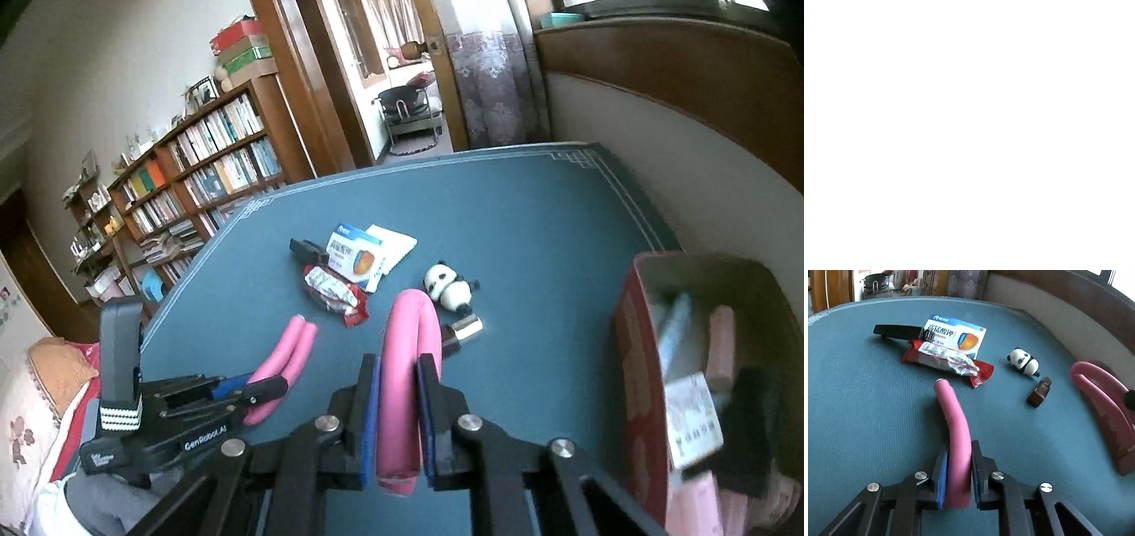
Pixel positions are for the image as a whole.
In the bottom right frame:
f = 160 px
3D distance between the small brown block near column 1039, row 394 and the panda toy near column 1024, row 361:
6.0 cm.
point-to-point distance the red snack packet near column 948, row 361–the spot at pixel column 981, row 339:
6.7 cm.
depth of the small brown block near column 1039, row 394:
18.7 cm.
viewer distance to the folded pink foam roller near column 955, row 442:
10.7 cm.
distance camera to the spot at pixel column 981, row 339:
20.5 cm.
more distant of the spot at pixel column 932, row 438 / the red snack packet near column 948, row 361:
The red snack packet near column 948, row 361.
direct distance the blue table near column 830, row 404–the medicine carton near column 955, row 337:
17.7 cm.
